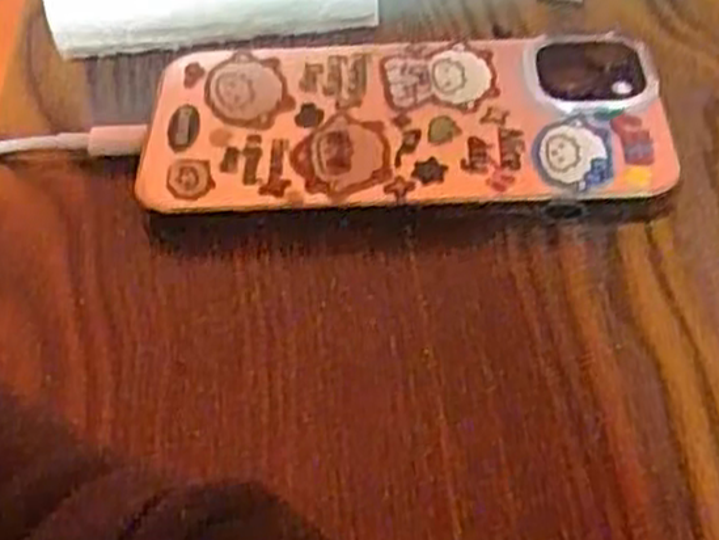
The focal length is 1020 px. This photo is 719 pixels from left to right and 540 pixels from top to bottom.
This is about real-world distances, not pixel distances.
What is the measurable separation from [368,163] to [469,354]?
0.200 ft

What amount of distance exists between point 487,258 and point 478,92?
5.5 centimetres

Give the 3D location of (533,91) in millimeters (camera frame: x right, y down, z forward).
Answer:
(48, -49, 281)

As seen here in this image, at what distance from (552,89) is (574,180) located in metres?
0.036

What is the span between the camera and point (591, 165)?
26.2 cm

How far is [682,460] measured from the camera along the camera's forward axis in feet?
0.726

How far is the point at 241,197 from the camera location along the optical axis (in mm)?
263

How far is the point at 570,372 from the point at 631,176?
0.187 ft

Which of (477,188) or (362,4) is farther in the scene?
(362,4)

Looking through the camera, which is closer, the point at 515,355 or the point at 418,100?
the point at 515,355

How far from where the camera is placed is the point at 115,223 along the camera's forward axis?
270 mm

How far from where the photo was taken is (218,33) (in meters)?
0.313

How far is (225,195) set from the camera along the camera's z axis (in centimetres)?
26.5

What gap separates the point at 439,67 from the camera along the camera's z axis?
0.952 ft

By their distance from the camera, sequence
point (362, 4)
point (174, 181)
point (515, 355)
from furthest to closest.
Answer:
point (362, 4), point (174, 181), point (515, 355)

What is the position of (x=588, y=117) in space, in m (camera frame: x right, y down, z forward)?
(0.062, -0.041, 0.276)

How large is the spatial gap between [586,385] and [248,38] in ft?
0.499

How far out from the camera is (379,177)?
0.869ft

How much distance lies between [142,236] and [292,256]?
43mm

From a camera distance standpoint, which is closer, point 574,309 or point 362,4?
point 574,309

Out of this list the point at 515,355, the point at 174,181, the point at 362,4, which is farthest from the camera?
the point at 362,4

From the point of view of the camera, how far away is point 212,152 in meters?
0.274

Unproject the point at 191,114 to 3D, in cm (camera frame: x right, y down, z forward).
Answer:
(-4.7, -4.3, 28.2)
